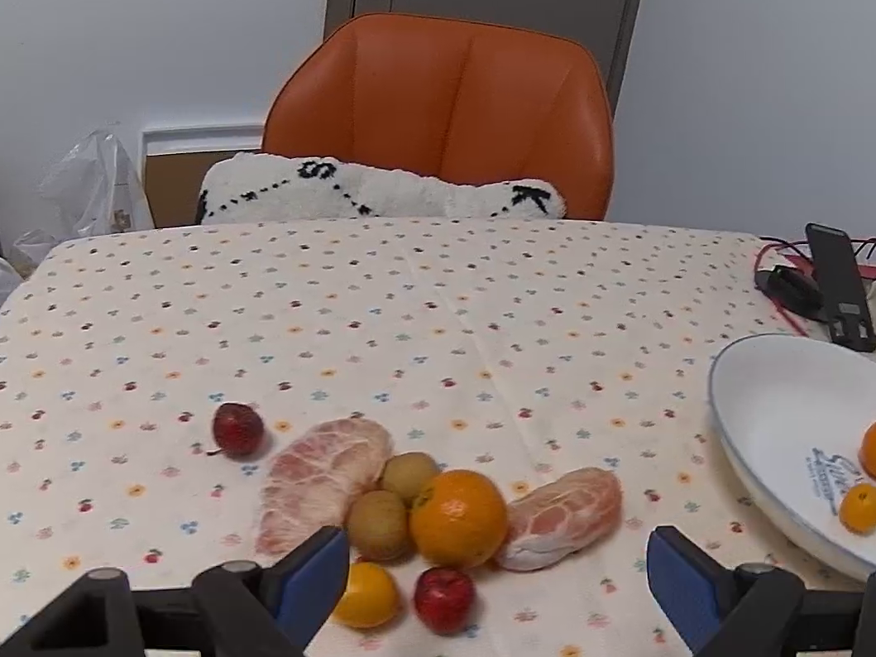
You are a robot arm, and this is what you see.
grip width for the small orange seen at (x=458, y=511) (centimetres):
3.7
deeper object, the yellow fruit seen at (x=371, y=597) vs the white plate seen at (x=794, y=403):
white plate
deeper of the small orange seen at (x=458, y=511) and the cloth seen at (x=251, y=187):
cloth
